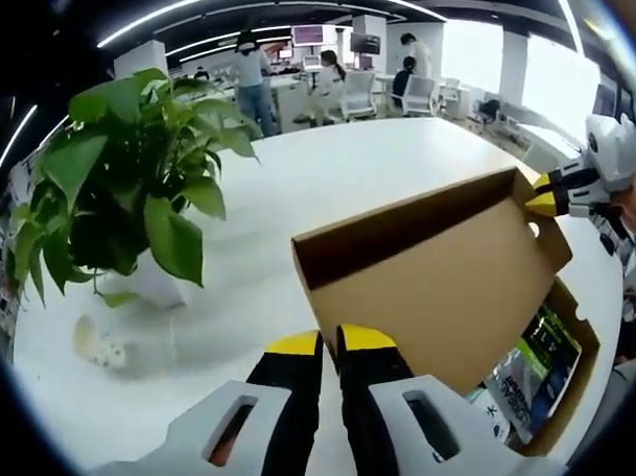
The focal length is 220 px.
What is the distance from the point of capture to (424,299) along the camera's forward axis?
14.3cm

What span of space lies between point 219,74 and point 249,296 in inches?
236.83

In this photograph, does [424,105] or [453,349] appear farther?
[424,105]

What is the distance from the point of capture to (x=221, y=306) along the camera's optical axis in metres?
0.281

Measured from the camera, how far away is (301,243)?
0.426 ft

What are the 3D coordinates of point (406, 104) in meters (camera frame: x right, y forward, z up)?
(1.154, 2.359, 1.740)

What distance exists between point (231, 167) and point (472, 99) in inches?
201.74

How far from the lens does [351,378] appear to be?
6.5 cm

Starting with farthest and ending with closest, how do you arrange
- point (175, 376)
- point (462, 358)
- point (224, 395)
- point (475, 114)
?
1. point (475, 114)
2. point (175, 376)
3. point (462, 358)
4. point (224, 395)

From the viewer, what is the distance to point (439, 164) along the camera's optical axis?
53.3cm

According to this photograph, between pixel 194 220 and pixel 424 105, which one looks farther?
pixel 424 105

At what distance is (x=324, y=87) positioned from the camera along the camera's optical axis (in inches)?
86.82

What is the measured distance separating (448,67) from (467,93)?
0.914 metres

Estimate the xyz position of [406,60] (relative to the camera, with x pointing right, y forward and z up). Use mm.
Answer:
(1247, 2206, 2529)

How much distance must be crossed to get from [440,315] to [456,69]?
5676mm

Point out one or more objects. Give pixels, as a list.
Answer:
- brown cardboard shoe box [584,326]
- leafy potted plant [125,189]
- soft packet [539,371]

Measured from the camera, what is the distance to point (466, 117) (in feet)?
11.362

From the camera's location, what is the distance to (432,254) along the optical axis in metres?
0.158
